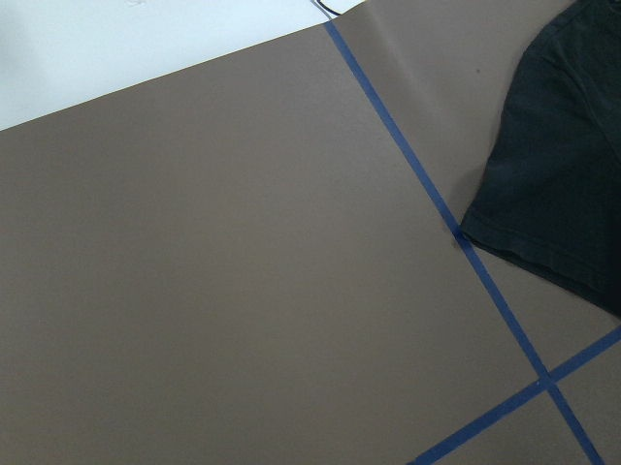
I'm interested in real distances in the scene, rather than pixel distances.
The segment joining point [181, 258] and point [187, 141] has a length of 109 mm.
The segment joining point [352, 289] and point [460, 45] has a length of 293 mm.
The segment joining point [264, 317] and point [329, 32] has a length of 297 mm.
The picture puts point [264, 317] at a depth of 368 mm.
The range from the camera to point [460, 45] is 479 mm.
